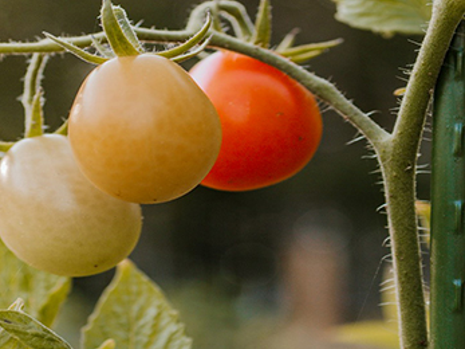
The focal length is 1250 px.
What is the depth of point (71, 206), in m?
0.256
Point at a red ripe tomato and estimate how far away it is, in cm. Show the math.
Position in the image: (257, 121)
Edge pixels: (229, 51), (279, 180)
Size in pixels = √((279 - 229)² + (180 - 51)²) = 138 px
Real size ≈ 3.0 cm
Depth = focal length · real size / size in pixels = 1250 · 3.0 / 138 = 27.2 cm
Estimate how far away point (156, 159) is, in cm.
23.9
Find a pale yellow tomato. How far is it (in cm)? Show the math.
Position in the image: (144, 129)
Edge pixels: (83, 82), (204, 176)
Size in pixels = √((204 - 83)² + (176 - 82)²) = 153 px
Real size ≈ 2.9 cm
Depth = focal length · real size / size in pixels = 1250 · 2.9 / 153 = 23.7 cm
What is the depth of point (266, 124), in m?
0.268
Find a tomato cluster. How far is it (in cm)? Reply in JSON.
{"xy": [146, 155], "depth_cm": 23.8}
